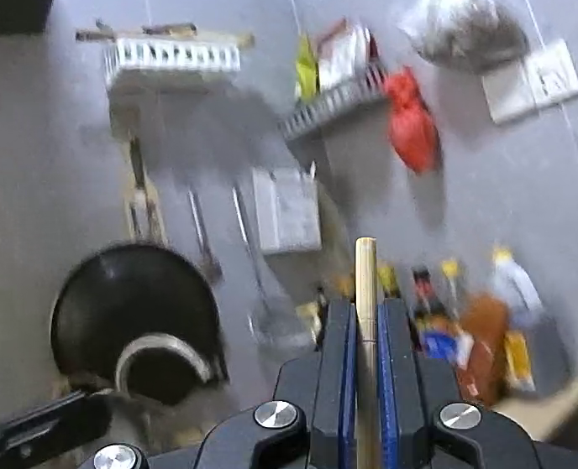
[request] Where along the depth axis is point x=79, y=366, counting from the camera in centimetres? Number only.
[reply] 78.0
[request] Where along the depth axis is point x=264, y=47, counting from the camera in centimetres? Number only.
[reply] 114.9
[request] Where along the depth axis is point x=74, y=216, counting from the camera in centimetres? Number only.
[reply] 86.7
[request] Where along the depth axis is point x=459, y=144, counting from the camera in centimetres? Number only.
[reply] 88.8
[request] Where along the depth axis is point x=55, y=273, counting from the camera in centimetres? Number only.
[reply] 83.3
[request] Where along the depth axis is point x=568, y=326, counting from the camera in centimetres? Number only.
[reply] 76.1
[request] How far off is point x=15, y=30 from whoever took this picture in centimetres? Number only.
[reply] 82.3
